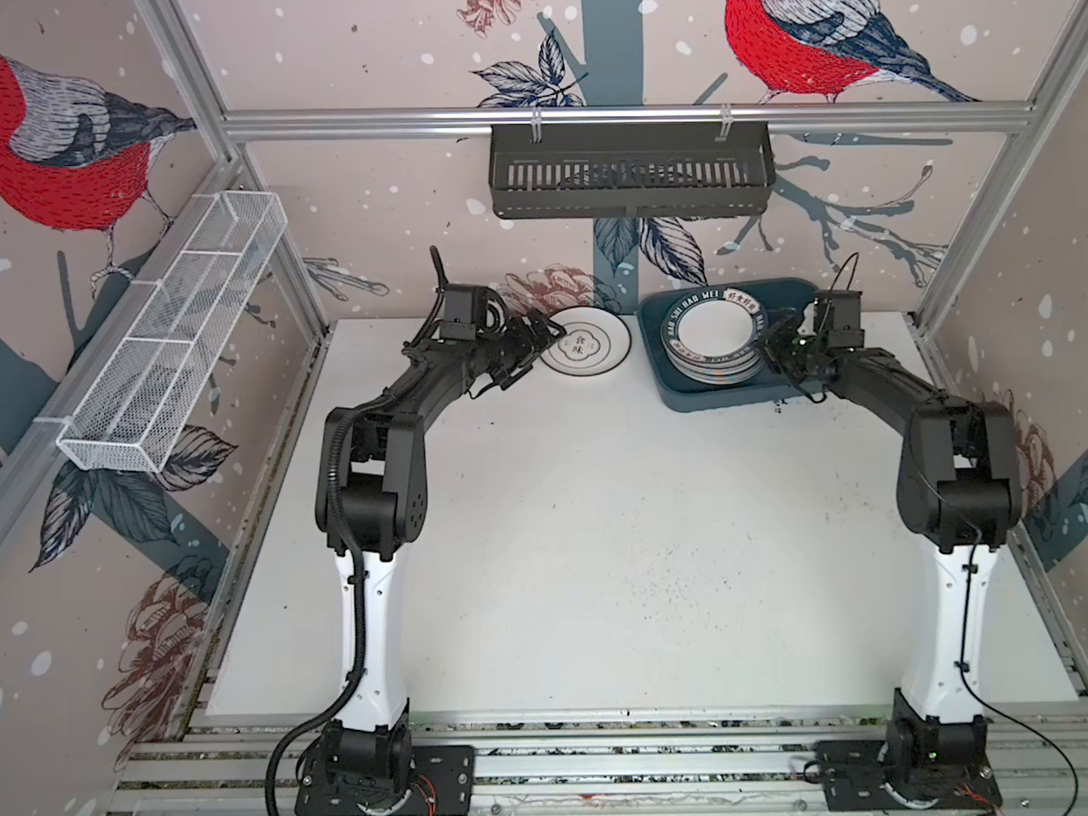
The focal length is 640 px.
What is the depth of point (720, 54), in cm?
90.6
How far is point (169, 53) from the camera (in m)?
0.84
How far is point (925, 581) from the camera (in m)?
0.64
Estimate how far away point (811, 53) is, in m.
0.90
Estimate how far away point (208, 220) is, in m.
0.88
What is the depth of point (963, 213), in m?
1.09
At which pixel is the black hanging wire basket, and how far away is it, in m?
(589, 171), 1.075 m
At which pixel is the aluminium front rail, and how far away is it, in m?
(535, 771), 0.756 m
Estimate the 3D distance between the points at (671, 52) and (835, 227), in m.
0.43
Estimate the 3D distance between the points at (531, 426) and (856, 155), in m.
0.68
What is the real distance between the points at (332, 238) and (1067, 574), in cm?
126.7
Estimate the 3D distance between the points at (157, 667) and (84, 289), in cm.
48.4
